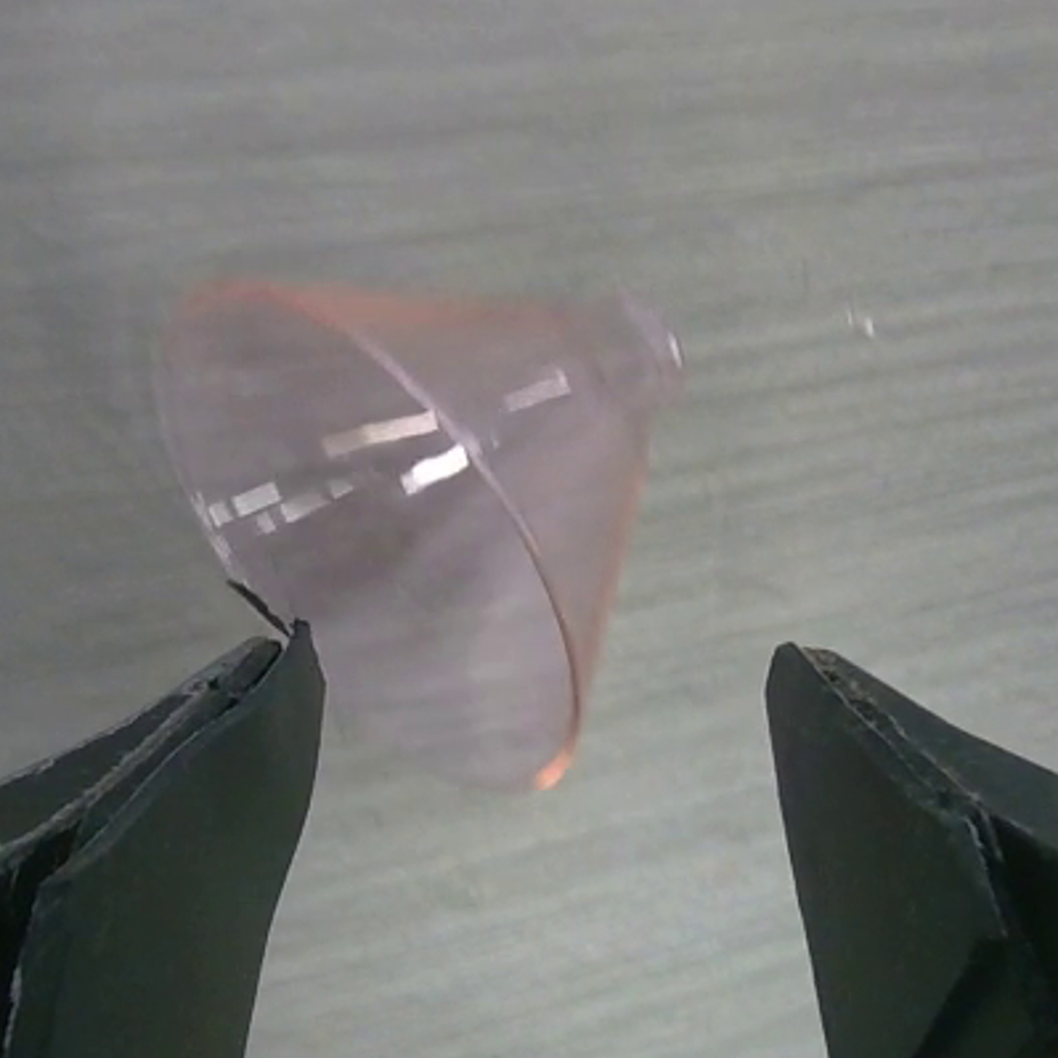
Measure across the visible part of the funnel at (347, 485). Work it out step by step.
Actual size ≈ 11.6 cm
Edge pixels: (164, 433), (618, 562)
Size in the image = √((618 - 164)² + (562 - 433)²) = 472 px
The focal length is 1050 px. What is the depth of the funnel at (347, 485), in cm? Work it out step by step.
Distance = focal length · actual size / size in the image = 1050 · 11.6 / 472 = 25.8 cm
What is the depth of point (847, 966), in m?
0.113
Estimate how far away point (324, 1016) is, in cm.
25.2
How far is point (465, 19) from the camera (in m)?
0.265
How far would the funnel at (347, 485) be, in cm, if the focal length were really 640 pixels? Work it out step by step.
Distance = focal length · actual size / size in the image = 640 · 11.6 / 472 = 15.7 cm
